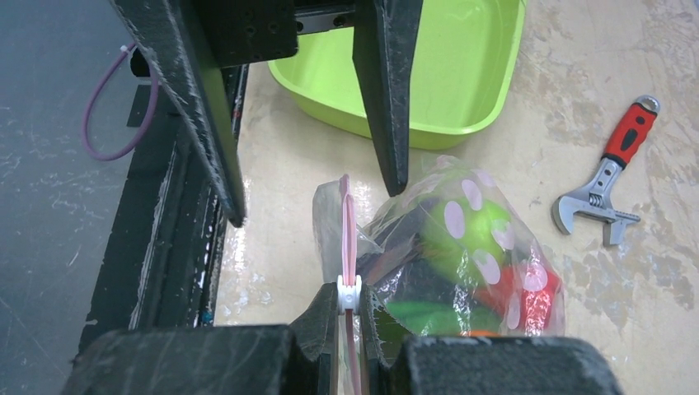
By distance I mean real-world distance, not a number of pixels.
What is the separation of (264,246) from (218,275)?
5.7 cm

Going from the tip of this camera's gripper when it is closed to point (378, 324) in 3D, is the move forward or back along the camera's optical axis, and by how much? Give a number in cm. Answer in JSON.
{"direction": "back", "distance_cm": 5.1}

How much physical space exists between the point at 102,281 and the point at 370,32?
1.310 feet

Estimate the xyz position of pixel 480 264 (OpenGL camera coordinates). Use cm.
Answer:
(9.5, -4.8, -27.2)

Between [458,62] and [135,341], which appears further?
[458,62]

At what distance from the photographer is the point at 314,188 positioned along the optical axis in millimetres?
431

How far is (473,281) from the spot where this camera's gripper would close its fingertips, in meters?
0.153

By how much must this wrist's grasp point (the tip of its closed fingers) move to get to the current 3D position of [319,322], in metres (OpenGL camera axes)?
(-0.007, 0.004, 0.051)

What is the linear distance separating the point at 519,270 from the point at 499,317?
41mm

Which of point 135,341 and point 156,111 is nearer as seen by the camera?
point 135,341

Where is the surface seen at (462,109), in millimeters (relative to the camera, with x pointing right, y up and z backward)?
(142, 124, -478)

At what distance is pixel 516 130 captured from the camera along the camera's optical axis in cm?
47.2

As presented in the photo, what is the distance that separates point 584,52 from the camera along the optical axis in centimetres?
52.8

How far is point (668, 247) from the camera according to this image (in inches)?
16.40

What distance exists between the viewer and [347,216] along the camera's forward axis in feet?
0.490

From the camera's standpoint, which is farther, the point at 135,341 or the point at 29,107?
the point at 29,107

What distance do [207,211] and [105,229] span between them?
11.1 centimetres

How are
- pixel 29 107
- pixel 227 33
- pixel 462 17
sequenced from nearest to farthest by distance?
pixel 227 33, pixel 29 107, pixel 462 17

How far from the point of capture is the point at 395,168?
130mm

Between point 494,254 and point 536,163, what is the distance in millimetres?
235

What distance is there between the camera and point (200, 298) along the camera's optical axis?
378 mm

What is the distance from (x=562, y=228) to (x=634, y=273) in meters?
0.093

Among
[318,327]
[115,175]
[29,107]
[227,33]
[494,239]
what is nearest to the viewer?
[318,327]

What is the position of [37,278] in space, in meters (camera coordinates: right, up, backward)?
(-0.337, -0.081, -0.374)

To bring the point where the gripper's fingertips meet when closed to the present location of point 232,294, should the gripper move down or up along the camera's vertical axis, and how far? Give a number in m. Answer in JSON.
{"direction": "down", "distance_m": 0.063}

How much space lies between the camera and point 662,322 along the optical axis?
384mm

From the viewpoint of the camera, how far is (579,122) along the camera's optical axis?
479 mm
